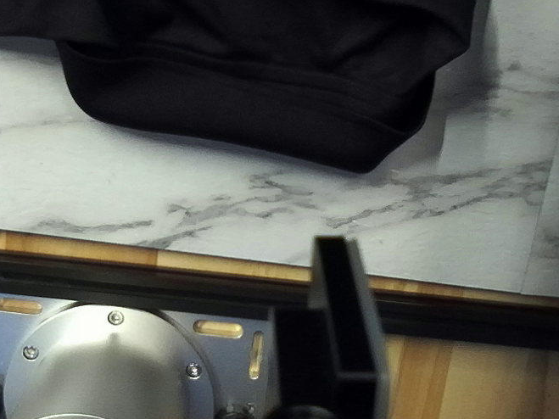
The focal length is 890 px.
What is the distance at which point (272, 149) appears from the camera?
0.466m

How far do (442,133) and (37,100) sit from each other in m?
0.222

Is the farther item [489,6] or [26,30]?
[489,6]

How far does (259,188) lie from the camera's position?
0.502 meters

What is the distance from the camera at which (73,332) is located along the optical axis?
1.623 ft

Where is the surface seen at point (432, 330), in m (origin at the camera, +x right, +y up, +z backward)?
(0.088, -0.070, -0.521)

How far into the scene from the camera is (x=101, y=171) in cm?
49.6

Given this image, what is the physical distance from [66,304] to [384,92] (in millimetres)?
217

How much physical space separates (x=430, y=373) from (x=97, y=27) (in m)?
0.282

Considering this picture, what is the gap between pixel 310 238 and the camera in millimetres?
511

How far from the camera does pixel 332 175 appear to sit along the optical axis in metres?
0.501

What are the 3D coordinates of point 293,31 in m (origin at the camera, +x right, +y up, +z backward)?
(0.006, 0.091, -0.463)

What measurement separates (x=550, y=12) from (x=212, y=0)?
0.584 ft

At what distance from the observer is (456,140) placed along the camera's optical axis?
49.9 centimetres

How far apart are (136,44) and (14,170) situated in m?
0.104

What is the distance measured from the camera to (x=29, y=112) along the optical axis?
48.5 centimetres

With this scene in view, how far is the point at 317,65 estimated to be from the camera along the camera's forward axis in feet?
1.529

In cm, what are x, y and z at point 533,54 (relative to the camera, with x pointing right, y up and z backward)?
(13.4, 8.2, -48.9)

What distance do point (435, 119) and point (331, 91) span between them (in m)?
0.068
